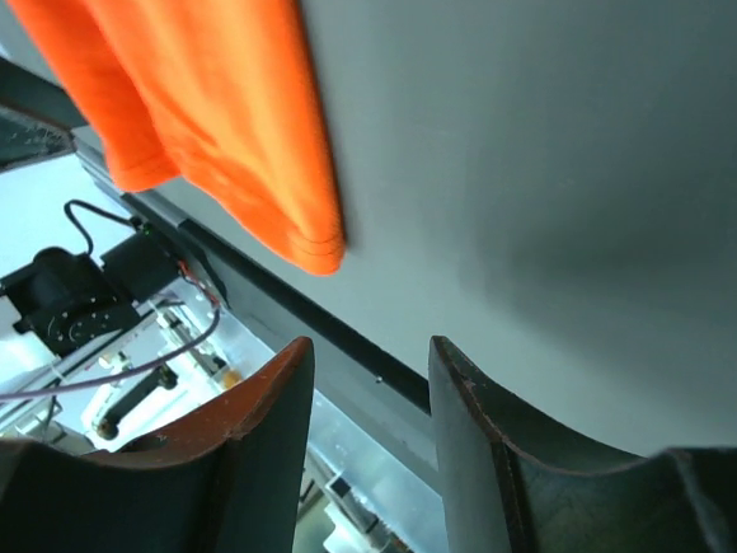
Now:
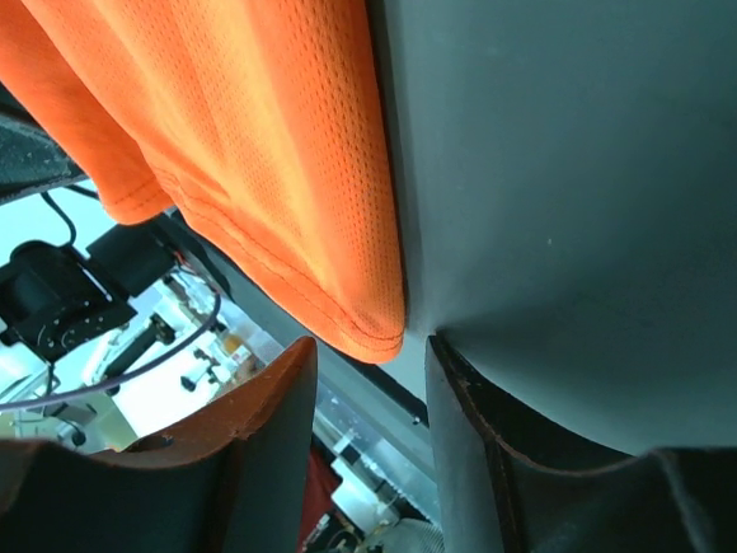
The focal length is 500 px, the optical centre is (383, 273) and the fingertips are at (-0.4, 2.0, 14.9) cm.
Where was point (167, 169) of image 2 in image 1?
[172, 133]
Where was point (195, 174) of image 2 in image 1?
[193, 129]
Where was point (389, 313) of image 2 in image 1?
[323, 218]
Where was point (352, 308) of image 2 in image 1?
[300, 219]
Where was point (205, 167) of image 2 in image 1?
[201, 122]
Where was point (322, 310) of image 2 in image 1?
[280, 229]
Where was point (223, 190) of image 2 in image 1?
[213, 141]
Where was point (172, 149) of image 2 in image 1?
[177, 109]
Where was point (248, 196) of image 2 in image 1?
[232, 139]
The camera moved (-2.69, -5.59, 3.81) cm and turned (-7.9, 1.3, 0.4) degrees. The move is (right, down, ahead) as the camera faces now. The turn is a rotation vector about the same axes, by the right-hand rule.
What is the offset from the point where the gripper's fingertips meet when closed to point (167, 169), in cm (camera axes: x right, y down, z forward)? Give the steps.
Match in image 1: (172, 133)
Lens distortion: small
With the camera's turn undone = (172, 133) rotated by (7.9, -1.3, -0.4) degrees = (146, 55)
Disparity in y = 55 - 169 = -114 px
Pixels from centre = 55 - 273 = -218 px
Depth = (focal length * move down - pixels from centre * move ahead) / disparity = (500 * (-5.59) - (-218) * 3.81) / (-114) = (-2795 - (-830.58)) / (-114) = -1964.42 / (-114) = 17.2 cm
Right of the camera = (x - centre x) * depth / focal length = (167 - 383) * 17.2 / 500 = -7.4 cm
Down from the camera = (y - centre y) * depth / focal length = (169 - 273) * 17.2 / 500 = -3.6 cm
Offset = (right, down, depth) - fingertips = (-7.4, -3.6, 17.2) - (-0.4, 2.0, 14.9) = (-7.0, -5.6, 2.3) cm
Is that point where the fingertips would close? no
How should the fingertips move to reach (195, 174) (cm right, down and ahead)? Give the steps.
Match in image 1: (193, 129)
Lens distortion: small
With the camera's turn undone = (193, 129) rotated by (7.9, -1.3, -0.4) degrees = (168, 50)
Disparity in y = 50 - 174 = -124 px
Pixels from centre = 50 - 273 = -223 px
Depth = (focal length * move down - pixels from centre * move ahead) / disparity = (500 * (-5.59) - (-223) * 3.81) / (-124) = (-2795 - (-849.63)) / (-124) = -1945.37 / (-124) = 15.7 cm
Right of the camera = (x - centre x) * depth / focal length = (195 - 383) * 15.7 / 500 = -5.9 cm
Down from the camera = (y - centre y) * depth / focal length = (174 - 273) * 15.7 / 500 = -3.1 cm
Offset = (right, down, depth) - fingertips = (-5.9, -3.1, 15.7) - (-0.4, 2.0, 14.9) = (-5.5, -5.1, 0.8) cm
Is that point where the fingertips would close? no
